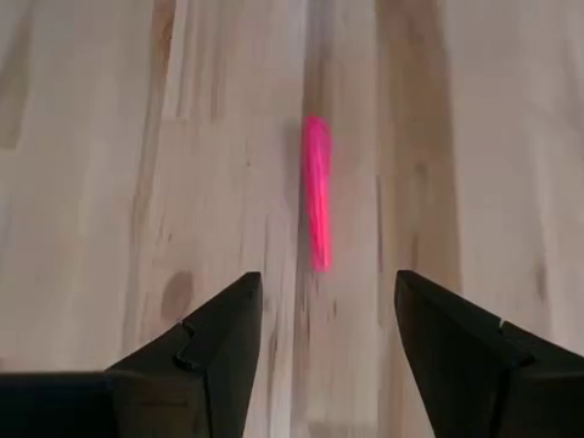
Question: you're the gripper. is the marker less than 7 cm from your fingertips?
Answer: no

